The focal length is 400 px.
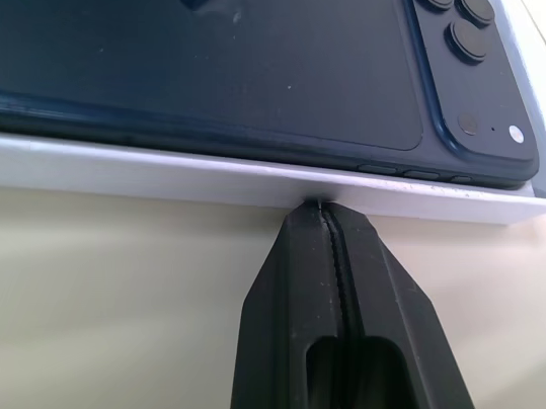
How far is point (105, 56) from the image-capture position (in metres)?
0.076

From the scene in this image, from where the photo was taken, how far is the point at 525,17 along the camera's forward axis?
210 mm

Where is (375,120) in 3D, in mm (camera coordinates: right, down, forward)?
(25, -21, 97)

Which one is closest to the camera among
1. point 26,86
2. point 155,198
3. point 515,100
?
point 26,86

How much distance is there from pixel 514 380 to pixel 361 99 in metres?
0.090

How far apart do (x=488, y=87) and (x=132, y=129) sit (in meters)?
0.107

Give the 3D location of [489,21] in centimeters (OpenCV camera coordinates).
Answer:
(7.5, -6.4, 13.3)

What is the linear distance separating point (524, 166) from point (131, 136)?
109mm

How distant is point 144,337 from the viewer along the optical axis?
0.081 meters

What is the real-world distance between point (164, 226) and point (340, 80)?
5.5 centimetres

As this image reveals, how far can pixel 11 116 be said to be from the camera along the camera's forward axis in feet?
0.222

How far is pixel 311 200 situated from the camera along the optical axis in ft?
0.309

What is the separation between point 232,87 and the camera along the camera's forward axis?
0.083 metres

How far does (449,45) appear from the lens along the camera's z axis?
122 millimetres

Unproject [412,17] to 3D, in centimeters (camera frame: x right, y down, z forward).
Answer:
(4.4, -5.9, 12.2)

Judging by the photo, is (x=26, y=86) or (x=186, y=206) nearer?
(x=26, y=86)

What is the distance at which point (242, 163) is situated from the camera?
8.1 centimetres

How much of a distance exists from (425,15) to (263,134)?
0.260 ft

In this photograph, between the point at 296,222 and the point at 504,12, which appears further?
the point at 504,12

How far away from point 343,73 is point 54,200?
0.073 meters

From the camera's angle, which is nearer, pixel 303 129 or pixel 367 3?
pixel 303 129

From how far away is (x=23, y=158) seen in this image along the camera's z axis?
0.237 feet

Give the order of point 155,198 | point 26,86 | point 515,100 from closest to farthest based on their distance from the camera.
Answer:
1. point 26,86
2. point 155,198
3. point 515,100
